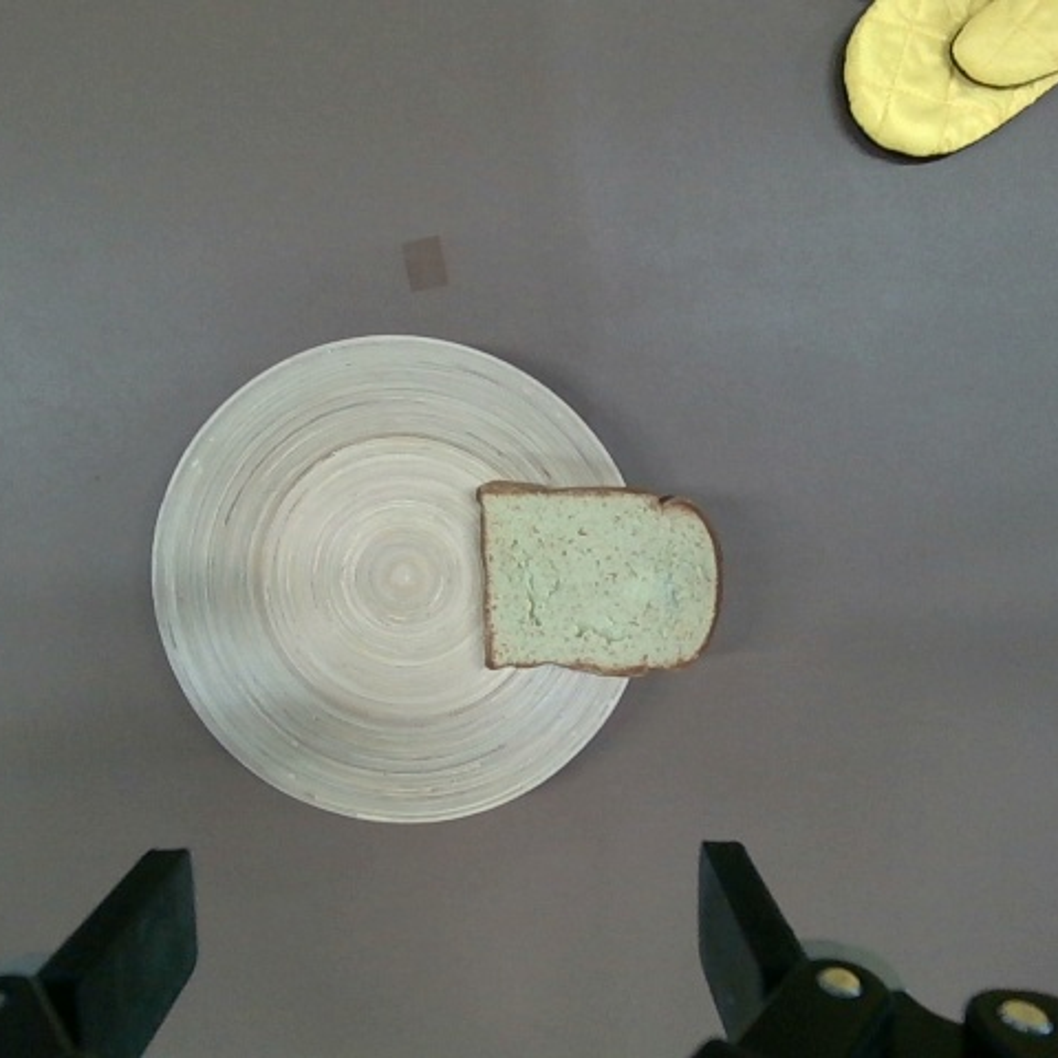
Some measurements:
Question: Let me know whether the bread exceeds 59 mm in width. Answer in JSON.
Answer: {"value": true}

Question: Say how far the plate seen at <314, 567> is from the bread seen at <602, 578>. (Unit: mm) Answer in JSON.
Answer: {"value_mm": 185}

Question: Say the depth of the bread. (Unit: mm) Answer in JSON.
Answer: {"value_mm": 498}

